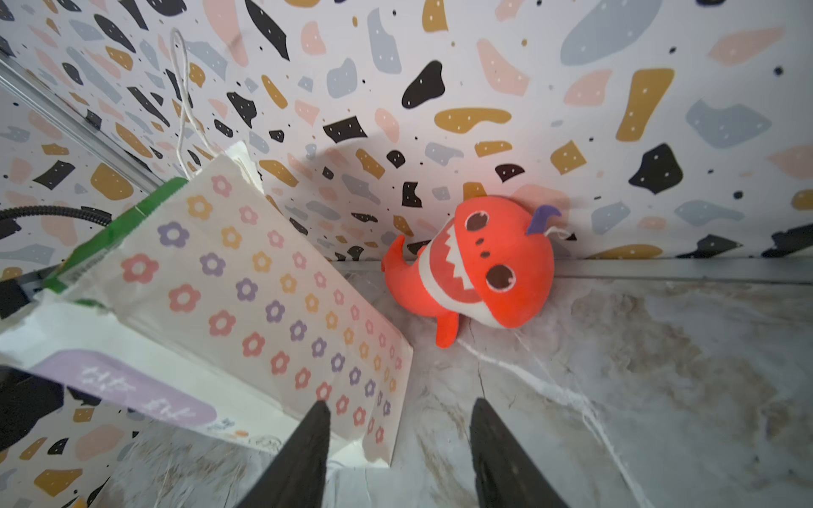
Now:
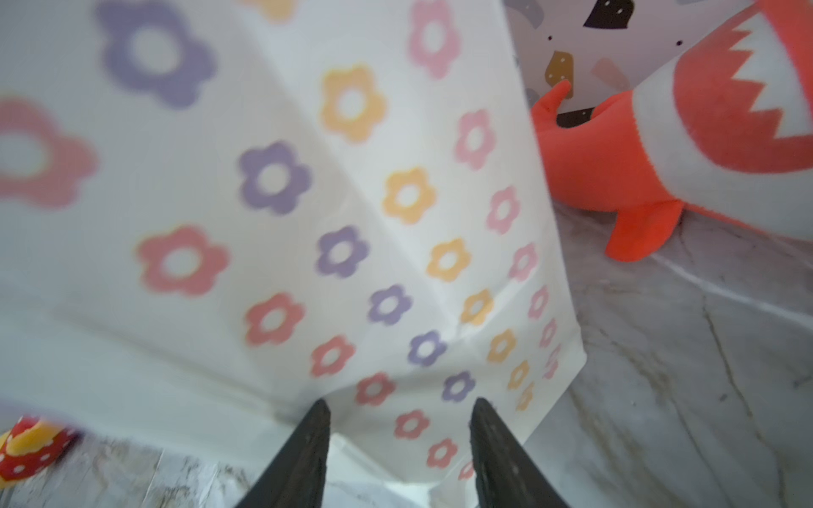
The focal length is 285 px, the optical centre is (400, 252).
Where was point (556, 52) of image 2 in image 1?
[394, 216]
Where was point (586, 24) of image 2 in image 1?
[403, 204]
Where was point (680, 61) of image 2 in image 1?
[432, 243]
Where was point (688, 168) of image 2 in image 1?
[445, 300]
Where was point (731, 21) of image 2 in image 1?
[446, 227]
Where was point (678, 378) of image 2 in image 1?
[467, 417]
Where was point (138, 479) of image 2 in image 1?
out of view
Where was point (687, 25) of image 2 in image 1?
[447, 207]
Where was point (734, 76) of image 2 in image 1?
[446, 259]
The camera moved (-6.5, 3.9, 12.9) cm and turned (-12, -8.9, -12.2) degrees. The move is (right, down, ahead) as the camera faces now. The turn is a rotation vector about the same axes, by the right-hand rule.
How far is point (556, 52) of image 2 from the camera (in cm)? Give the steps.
Same point in image 1: (394, 216)
Lens distortion: small, but non-square pixels can throw off triangulation
Estimated depth ≈ 24.7 cm
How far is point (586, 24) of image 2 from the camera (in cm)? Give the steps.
Same point in image 1: (403, 204)
Lens distortion: small, but non-square pixels can throw off triangulation
Estimated depth ≈ 22.1 cm
